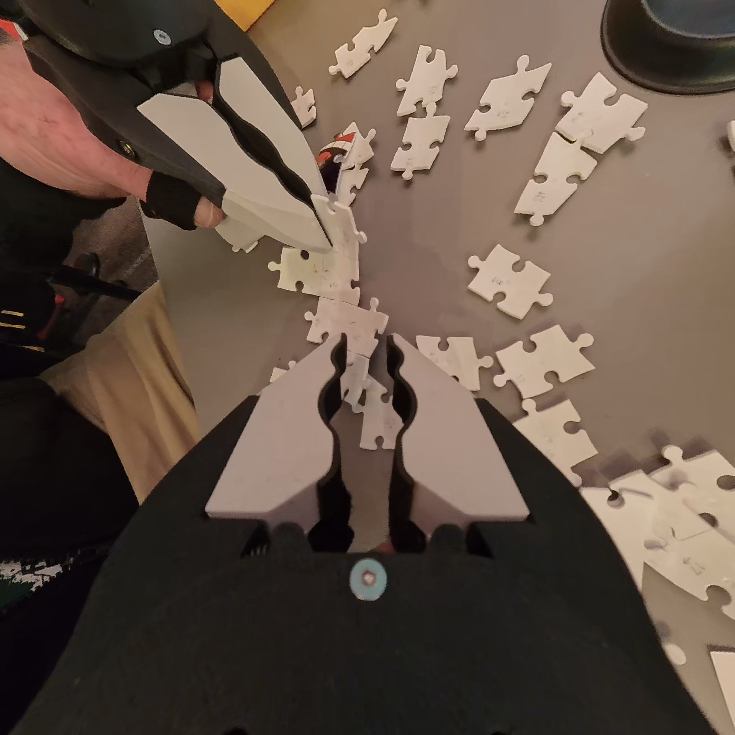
From the look of it, the spot at pixel (x=407, y=229) is 17cm from the camera.
The direct distance between the spot at pixel (x=494, y=4) and the spot at pixel (x=170, y=492) works out to 27cm.
Looking through the camera, the spot at pixel (x=170, y=492) is about 7cm away.
Between the spot at pixel (x=494, y=4) and the spot at pixel (x=133, y=370), the greater distance from the camera belongs to the spot at pixel (x=133, y=370).
The spot at pixel (x=257, y=423) has a depth from the camera of 8cm.
